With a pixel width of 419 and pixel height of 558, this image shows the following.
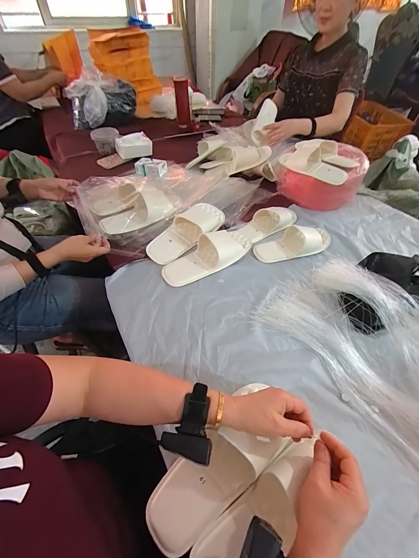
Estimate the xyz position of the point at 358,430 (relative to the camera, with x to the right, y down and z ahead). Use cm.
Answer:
(25.7, 26.1, 44.1)

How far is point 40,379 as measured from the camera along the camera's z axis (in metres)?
0.298

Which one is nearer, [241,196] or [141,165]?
[241,196]

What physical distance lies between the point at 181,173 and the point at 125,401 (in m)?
0.857

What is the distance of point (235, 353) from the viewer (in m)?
0.533

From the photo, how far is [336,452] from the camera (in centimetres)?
33.9

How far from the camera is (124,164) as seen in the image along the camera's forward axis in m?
1.061

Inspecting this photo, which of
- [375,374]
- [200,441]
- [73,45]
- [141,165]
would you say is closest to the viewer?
[200,441]

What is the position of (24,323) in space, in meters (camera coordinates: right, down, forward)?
(-0.483, 0.117, 0.670)

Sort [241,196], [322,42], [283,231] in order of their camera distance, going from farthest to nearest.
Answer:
1. [322,42]
2. [241,196]
3. [283,231]

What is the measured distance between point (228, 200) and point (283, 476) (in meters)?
0.736

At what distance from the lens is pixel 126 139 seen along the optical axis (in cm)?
105.7

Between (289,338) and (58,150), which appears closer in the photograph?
(289,338)

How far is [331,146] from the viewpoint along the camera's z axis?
875mm

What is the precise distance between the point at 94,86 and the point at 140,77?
0.489 meters

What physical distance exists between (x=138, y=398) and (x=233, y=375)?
20.8 cm

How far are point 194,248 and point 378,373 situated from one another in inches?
20.70

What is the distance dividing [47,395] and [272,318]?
0.434 meters

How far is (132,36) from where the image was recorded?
53.14 inches

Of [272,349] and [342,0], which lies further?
[342,0]

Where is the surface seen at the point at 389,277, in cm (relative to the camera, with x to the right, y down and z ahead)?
(41.7, -0.3, 59.3)

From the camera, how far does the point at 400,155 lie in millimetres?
1254

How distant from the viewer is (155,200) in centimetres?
79.9
